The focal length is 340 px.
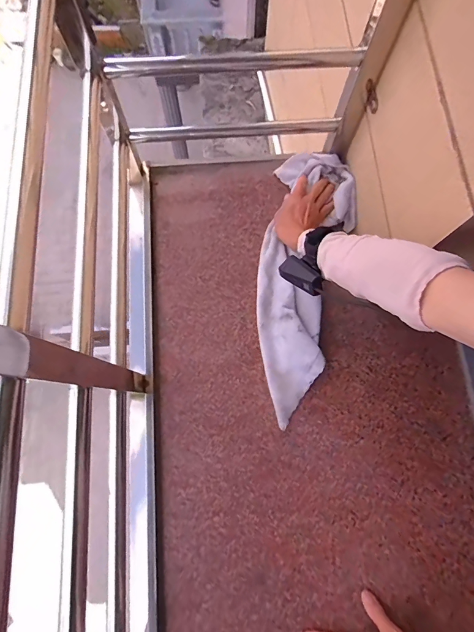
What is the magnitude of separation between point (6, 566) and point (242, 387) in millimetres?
358

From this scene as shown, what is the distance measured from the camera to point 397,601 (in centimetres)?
45.7

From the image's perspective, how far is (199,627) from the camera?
0.447 metres

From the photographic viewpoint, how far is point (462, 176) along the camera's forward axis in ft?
1.055

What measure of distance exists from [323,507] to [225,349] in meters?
0.264

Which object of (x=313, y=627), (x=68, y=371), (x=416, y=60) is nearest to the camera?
(x=68, y=371)

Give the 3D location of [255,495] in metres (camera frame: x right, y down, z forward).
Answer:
(0.026, 0.254, 0.487)

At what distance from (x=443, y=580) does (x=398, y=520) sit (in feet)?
0.289

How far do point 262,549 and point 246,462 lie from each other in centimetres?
11.2

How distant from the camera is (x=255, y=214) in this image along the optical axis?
0.595 m

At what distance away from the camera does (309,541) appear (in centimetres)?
47.4

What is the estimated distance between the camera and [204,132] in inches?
21.49

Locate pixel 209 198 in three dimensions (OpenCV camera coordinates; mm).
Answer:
(-48, -206, 603)

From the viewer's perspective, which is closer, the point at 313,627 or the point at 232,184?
the point at 313,627

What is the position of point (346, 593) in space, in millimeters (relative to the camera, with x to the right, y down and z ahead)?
(147, 373, 463)

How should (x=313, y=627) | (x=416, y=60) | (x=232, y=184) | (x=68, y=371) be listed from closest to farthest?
(x=68, y=371)
(x=416, y=60)
(x=313, y=627)
(x=232, y=184)

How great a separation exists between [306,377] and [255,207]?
11.87 inches

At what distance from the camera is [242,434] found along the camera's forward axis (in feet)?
1.666

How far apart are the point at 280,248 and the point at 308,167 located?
15.9cm

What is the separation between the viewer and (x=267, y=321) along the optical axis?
53.3 centimetres

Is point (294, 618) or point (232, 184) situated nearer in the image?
point (294, 618)

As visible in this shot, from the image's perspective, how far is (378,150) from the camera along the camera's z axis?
0.475 meters
